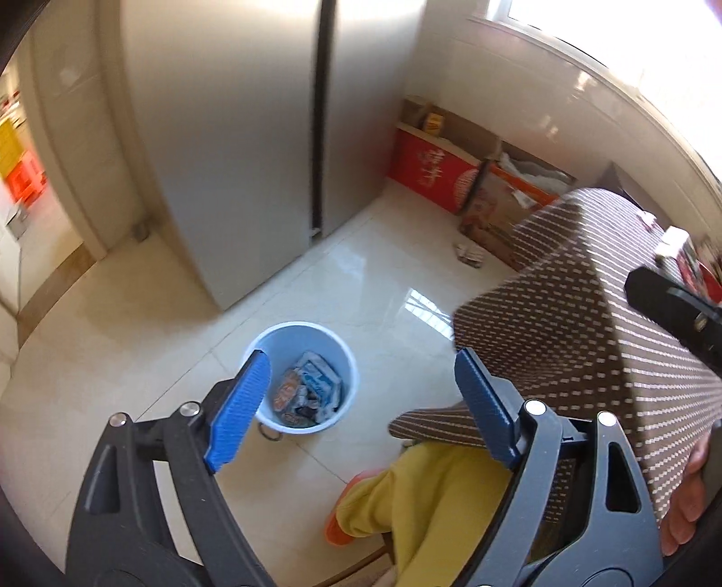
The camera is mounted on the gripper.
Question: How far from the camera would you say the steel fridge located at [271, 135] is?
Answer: It's roughly 56.7 centimetres from the lens.

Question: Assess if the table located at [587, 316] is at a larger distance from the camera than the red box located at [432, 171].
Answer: no

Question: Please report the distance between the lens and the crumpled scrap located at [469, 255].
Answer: Roughly 113.3 centimetres.

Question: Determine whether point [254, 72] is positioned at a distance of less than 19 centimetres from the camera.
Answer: no

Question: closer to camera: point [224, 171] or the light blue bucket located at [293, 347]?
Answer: Point [224, 171] sits closer.

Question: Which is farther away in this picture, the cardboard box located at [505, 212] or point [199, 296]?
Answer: The cardboard box located at [505, 212] is further away.

